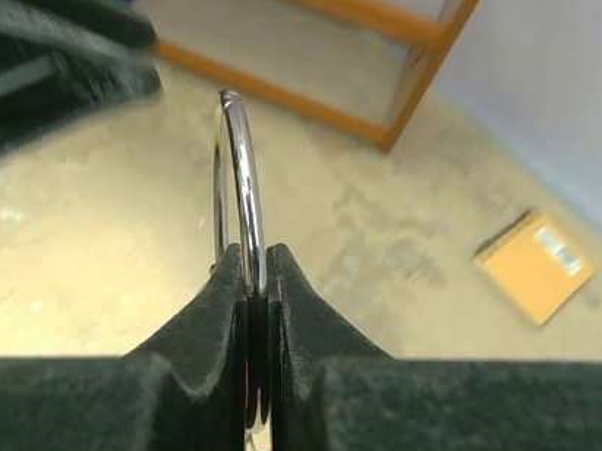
Operator: Estimate how far from the lens pixel (75, 107) is. [mm] Number only.
Robot: 182
Operator: Estimate how far from the lens pixel (583, 157) is. [mm] Number only.
Robot: 617
Operator: Estimate how far from the lens pixel (268, 72) is. [mm] Number only.
Robot: 619
Operator: Estimate how far from the lens pixel (491, 128) is. [mm] Number only.
Robot: 662
